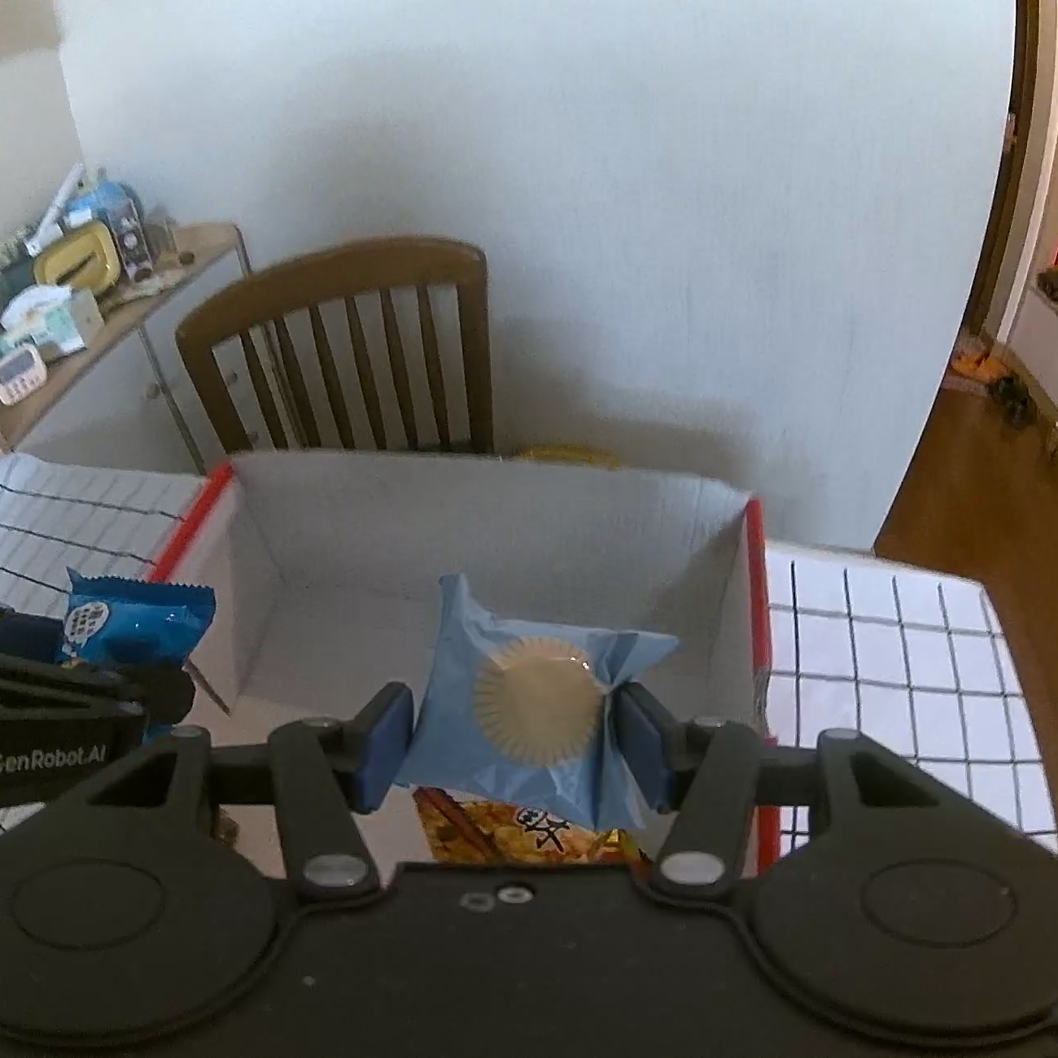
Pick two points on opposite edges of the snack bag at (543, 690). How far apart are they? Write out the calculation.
True size ≈ 4.5 cm
Endpoints: (516, 805), (560, 624)
Size in pixels = √((560 − 516)² + (805 − 624)²) = 186 px
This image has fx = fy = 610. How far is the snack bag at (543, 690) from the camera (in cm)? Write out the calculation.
Distance = focal length × true size / size in pixels = 610 × 4.5 / 186 = 14.8 cm
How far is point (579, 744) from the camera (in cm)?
13.5
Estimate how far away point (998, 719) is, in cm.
28.1
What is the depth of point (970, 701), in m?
0.29
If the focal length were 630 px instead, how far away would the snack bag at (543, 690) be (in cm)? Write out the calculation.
Distance = focal length × true size / size in pixels = 630 × 4.5 / 186 = 15.2 cm
